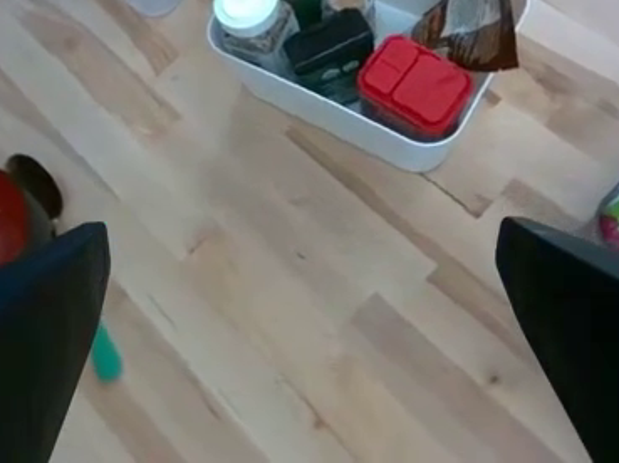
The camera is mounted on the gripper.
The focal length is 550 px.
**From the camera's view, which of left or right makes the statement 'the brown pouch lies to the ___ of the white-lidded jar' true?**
Right.

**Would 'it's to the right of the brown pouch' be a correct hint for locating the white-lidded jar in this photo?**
No.

